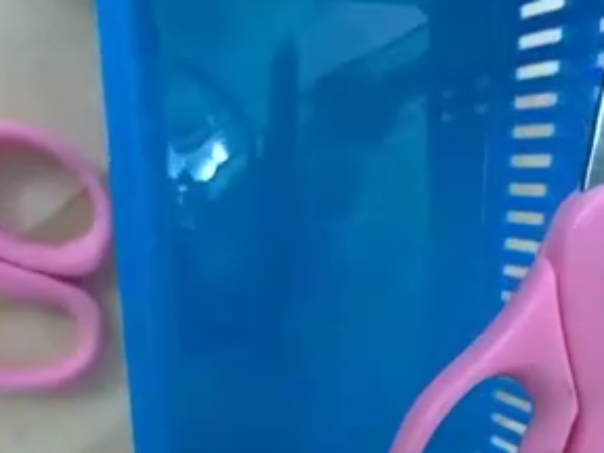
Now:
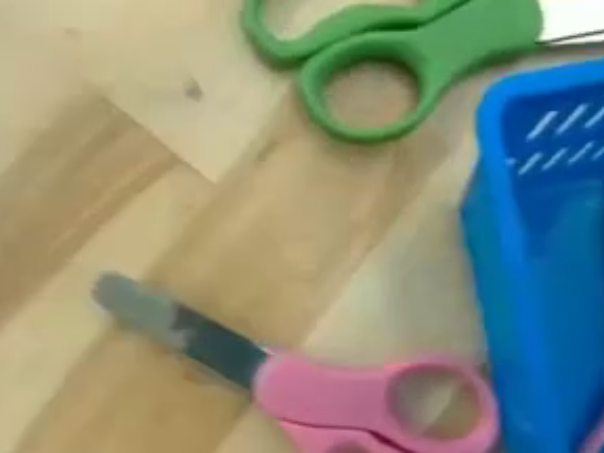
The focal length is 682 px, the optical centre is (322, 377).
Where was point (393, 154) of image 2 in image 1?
out of view
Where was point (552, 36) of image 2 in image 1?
out of view
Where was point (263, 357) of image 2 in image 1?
out of view
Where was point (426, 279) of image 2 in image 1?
[36, 26]
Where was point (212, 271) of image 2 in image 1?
out of view
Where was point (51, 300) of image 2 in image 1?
out of view
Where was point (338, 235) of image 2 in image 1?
out of view
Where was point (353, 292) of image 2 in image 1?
out of view
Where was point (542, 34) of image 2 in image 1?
out of view
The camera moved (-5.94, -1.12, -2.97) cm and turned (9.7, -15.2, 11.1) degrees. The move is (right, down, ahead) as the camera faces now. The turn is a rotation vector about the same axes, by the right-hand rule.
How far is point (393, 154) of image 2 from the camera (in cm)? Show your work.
Same point in image 1: out of view, so can't triangulate
Estimated depth ≈ 18.7 cm
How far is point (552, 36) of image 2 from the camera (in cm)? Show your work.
Same point in image 1: out of view, so can't triangulate
Estimated depth ≈ 18.8 cm
